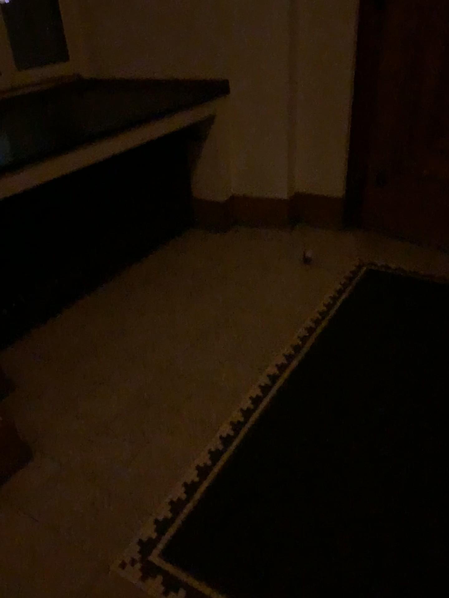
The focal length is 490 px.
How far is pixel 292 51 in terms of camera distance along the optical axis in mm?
2947

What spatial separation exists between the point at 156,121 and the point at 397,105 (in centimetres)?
139

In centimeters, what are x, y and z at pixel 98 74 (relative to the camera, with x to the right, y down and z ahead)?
(-85, -148, 336)

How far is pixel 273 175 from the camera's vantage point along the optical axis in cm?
330

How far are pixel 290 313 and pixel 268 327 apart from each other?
16 centimetres

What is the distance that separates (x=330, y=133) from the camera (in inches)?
124

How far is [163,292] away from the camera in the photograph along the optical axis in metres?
2.74

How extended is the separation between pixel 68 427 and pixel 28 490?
0.30 m

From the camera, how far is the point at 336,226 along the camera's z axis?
3.34m

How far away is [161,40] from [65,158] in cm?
141

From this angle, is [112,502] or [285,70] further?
[285,70]

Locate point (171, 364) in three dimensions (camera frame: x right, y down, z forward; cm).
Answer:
(-24, 32, 222)

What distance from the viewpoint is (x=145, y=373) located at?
2176 mm

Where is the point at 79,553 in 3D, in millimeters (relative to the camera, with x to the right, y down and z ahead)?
(-432, 785, 1484)

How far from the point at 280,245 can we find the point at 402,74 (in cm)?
118

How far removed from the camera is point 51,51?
11.1 feet

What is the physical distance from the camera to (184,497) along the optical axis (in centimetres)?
163

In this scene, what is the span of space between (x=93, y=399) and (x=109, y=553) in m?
0.69

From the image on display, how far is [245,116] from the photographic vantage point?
316cm
